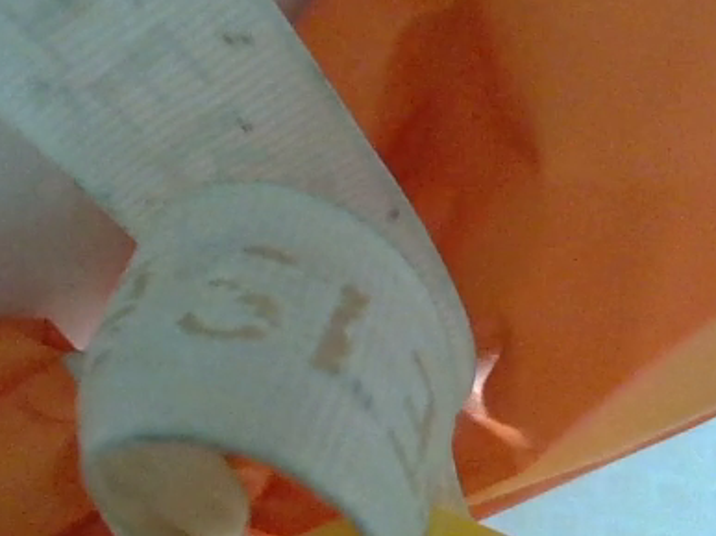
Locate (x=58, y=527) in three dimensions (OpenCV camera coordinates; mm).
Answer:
(-36, 31, 87)

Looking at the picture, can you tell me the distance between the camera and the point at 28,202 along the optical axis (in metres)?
0.092

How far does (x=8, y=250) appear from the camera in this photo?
96mm

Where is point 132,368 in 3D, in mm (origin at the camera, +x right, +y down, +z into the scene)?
(-20, 9, 64)

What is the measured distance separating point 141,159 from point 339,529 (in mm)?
46

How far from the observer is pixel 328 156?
79 mm

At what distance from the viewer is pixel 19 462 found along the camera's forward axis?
86 millimetres

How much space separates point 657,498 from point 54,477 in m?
0.663

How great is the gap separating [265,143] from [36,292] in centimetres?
5.0

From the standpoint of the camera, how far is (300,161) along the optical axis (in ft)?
0.256

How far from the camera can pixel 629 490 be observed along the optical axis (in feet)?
2.117

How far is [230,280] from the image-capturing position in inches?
2.73

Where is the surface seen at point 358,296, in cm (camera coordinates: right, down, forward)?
(0.0, 0.3, 7.3)

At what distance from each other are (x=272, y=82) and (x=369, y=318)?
0.084ft

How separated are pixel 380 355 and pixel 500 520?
0.631 m

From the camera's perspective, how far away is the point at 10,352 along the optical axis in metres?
0.098

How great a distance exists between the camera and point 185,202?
77mm
